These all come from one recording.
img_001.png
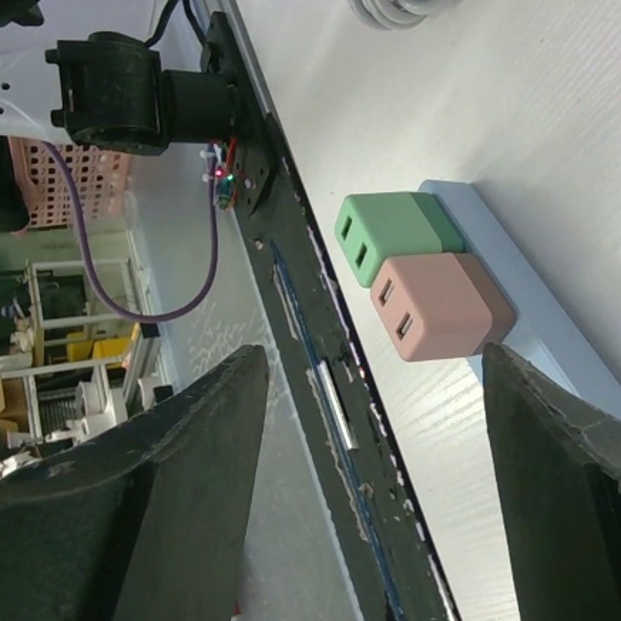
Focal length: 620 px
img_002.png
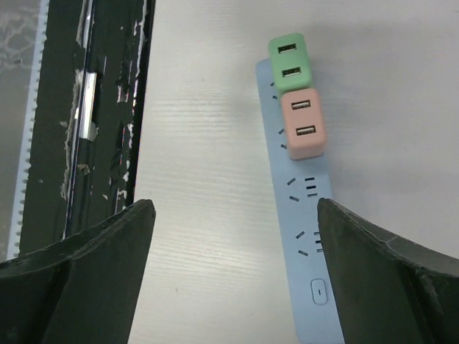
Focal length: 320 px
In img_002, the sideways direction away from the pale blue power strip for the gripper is left.
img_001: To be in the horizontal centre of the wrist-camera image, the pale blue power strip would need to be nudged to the left.
